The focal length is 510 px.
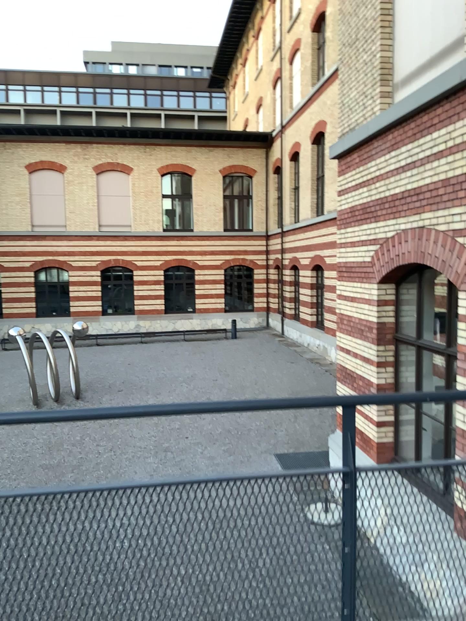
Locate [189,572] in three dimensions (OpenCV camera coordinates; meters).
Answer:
(-0.12, 0.76, 1.45)

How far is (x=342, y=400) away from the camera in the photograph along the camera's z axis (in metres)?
1.47

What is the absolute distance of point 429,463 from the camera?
1.53 metres

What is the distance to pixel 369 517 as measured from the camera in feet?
4.99

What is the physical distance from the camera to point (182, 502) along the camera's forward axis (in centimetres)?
144

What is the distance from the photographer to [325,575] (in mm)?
1522

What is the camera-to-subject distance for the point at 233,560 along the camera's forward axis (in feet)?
4.82

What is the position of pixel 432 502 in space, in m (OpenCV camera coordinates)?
(0.60, 0.60, 1.54)

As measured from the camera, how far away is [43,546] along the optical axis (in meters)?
1.39

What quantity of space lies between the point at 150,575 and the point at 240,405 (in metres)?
0.57

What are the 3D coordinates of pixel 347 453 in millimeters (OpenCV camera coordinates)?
(334, 435, 1492)

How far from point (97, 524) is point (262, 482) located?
47 centimetres

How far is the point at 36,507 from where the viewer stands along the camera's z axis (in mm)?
1381

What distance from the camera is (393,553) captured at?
5.06 ft
